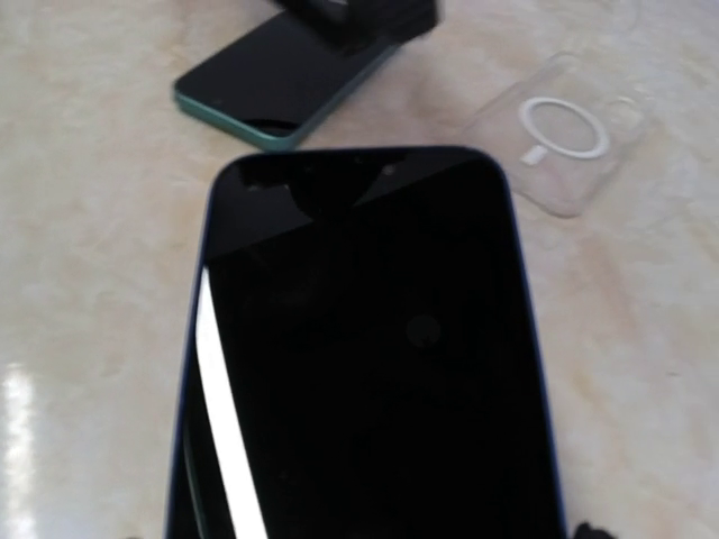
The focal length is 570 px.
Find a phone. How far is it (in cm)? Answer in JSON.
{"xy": [363, 399], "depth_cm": 10.6}
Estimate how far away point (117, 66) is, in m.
0.287
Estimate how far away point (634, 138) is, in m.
0.330
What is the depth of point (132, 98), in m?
0.272
